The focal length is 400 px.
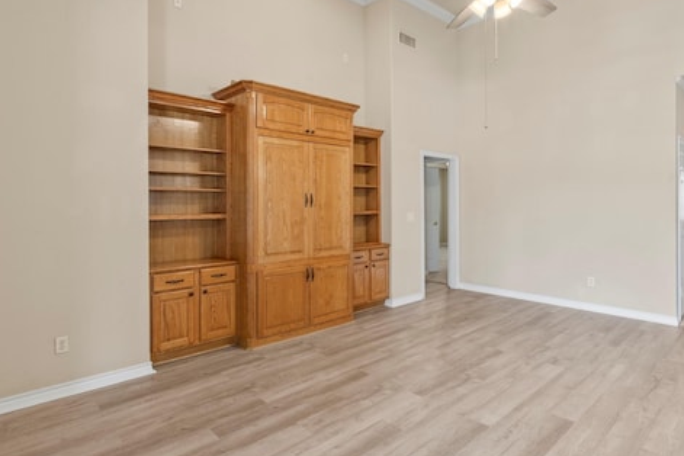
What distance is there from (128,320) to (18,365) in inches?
26.8

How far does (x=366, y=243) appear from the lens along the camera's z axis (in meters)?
5.57

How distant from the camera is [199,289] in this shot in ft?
12.8

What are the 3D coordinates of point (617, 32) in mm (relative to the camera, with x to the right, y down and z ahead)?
(3378, -2392, 4425)

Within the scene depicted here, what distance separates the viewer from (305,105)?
4.34 m

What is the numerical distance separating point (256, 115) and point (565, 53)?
13.5 ft

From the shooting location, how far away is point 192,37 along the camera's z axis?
13.7 ft

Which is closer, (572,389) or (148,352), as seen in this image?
(572,389)

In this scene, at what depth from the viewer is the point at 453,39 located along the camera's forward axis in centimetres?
612

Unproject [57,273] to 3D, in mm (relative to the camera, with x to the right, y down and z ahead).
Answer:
(-2039, 316, 3166)

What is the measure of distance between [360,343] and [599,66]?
4.44 m

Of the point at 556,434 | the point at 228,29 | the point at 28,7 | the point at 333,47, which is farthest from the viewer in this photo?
the point at 333,47

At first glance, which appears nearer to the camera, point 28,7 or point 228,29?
point 28,7

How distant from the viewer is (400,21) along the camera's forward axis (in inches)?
211

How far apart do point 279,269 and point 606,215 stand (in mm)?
4002

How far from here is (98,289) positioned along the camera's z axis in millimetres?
3325

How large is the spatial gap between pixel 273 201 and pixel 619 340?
3.81 m

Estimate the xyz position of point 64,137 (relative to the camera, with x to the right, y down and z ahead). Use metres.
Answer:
(-2.01, -0.68, 3.14)

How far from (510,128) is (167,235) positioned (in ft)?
15.4

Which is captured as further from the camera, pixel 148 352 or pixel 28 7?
pixel 148 352

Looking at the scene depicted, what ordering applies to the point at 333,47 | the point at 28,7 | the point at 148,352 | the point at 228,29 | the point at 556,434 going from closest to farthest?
1. the point at 556,434
2. the point at 28,7
3. the point at 148,352
4. the point at 228,29
5. the point at 333,47

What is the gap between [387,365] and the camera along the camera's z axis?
3.56 metres

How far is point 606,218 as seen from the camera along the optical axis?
4688 mm
